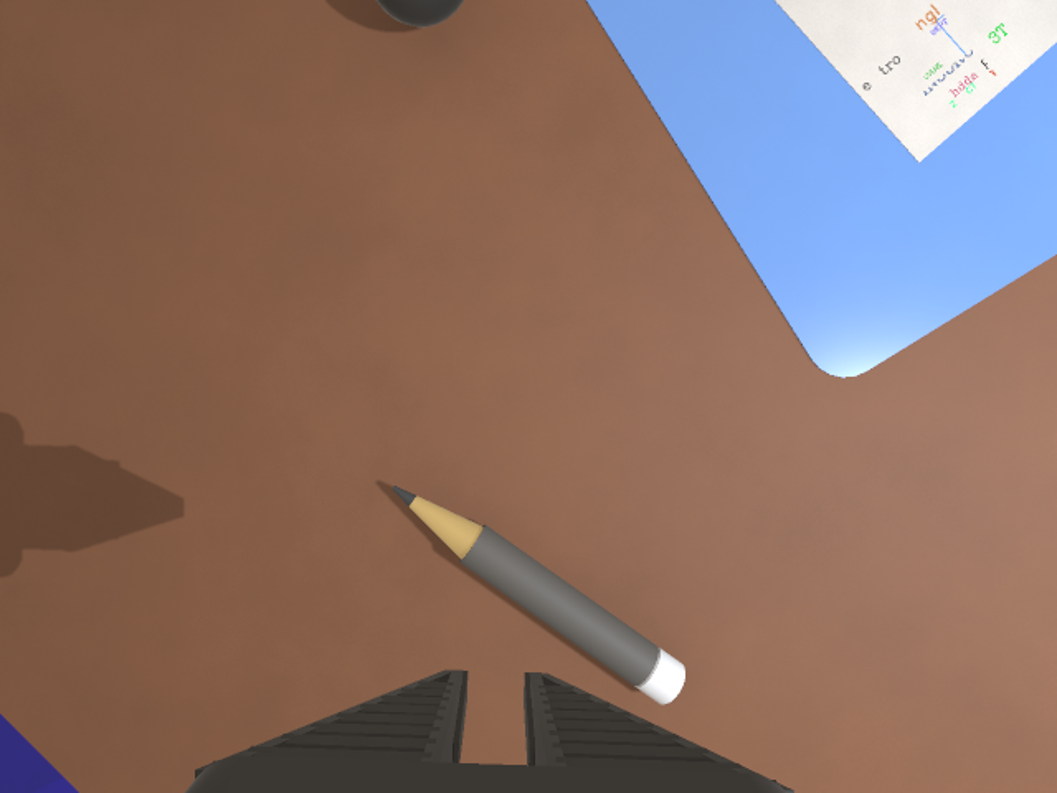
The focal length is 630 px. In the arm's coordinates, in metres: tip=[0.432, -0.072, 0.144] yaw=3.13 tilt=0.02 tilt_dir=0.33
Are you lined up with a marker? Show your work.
Marker: pixel (554, 602)
Spot straight below the gripper: (506, 525)
Gap right in the picture ≈ 0.018 m
Gap up in the picture ≈ -0.024 m
Picture right, in the arm's axes = (cos(yaw), sin(yaw)) = (cos(3.13), sin(3.13)) = (-1.000, 0.012)
Picture up, in the arm's axes = (-sin(yaw), cos(yaw)) = (-0.012, -1.000)
Move = gap right × picture right + gap up × picture up = 0.018 × (-1.000, 0.012) + (-0.024) × (-0.012, -1.000) = (-0.018, 0.024) m
Target = tip + move = (0.432, -0.072) + (-0.018, 0.024) = (0.414, -0.048) m
Length of the move = √((-0.018)² + 0.024²) = 0.030 m
Lined up (within 0.02 m)? 0.030 ≥ 0.02, so no
